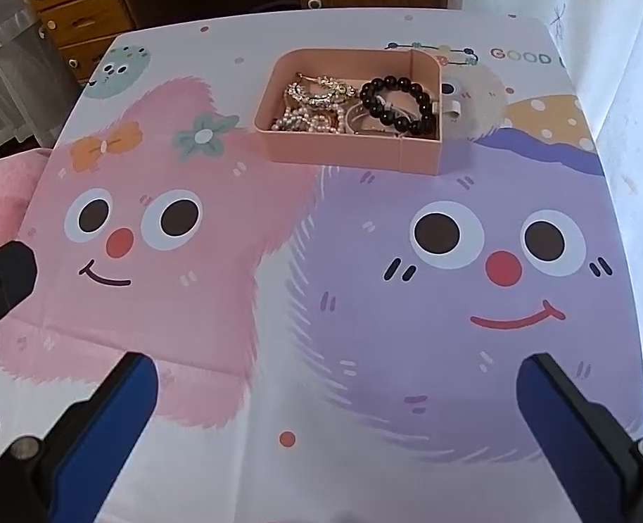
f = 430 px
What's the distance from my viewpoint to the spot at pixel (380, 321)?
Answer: Approx. 34.6 cm
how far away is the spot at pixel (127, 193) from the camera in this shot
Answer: Approx. 43.6 cm
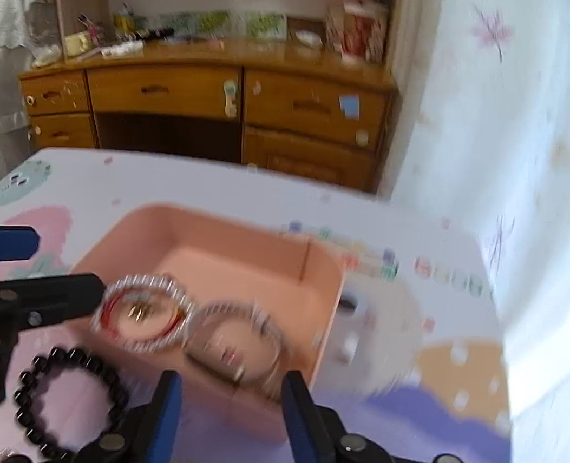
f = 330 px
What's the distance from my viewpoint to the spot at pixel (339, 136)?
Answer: Approx. 77.9 cm
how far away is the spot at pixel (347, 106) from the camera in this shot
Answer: Approx. 72.9 cm
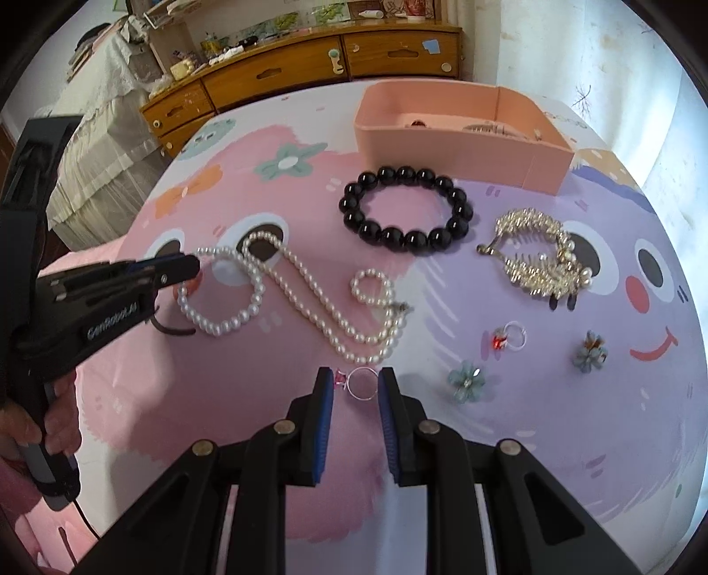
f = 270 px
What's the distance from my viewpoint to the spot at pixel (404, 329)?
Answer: Approx. 14.9 cm
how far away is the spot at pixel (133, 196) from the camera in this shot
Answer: Approx. 91.0 cm
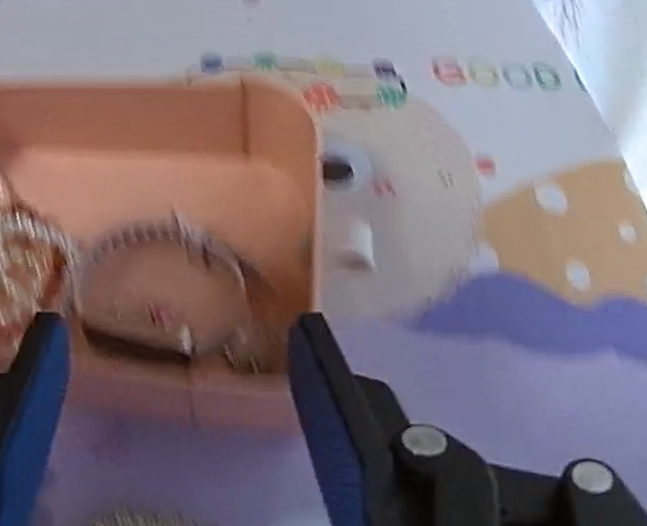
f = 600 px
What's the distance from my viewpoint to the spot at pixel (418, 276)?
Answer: Approx. 24.8 cm
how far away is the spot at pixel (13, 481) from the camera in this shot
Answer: Approx. 6.9 cm
